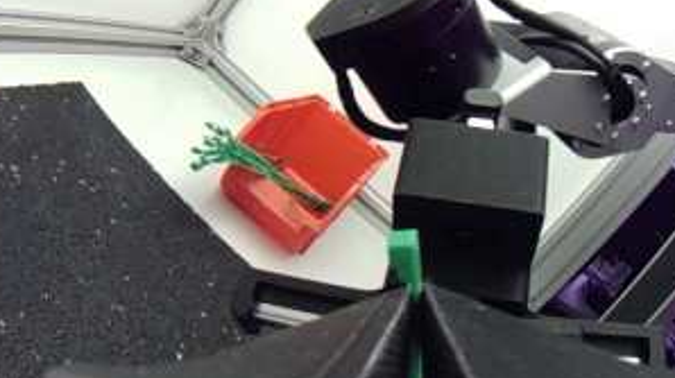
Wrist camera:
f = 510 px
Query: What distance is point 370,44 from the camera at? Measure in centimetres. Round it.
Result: 16 cm
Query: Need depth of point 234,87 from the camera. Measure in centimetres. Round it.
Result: 89 cm
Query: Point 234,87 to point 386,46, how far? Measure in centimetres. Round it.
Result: 77 cm
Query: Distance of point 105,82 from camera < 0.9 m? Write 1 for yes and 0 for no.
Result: 1
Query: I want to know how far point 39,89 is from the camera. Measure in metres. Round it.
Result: 0.49 m
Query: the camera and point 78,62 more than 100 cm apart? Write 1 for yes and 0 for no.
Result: 0
